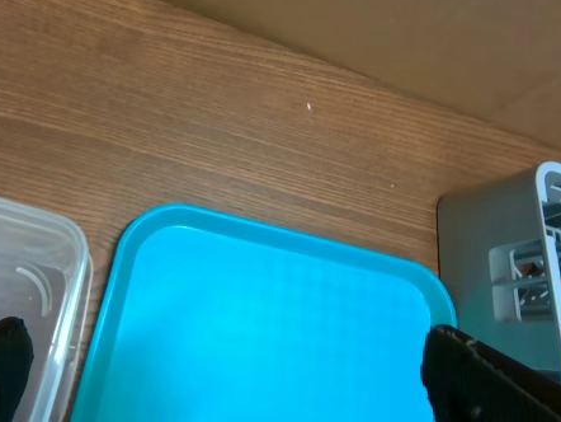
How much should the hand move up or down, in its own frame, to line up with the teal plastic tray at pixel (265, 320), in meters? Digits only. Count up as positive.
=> -0.165
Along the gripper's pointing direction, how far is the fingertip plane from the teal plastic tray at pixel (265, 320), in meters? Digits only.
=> 0.183
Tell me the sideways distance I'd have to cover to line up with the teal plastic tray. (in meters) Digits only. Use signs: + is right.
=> 0.031
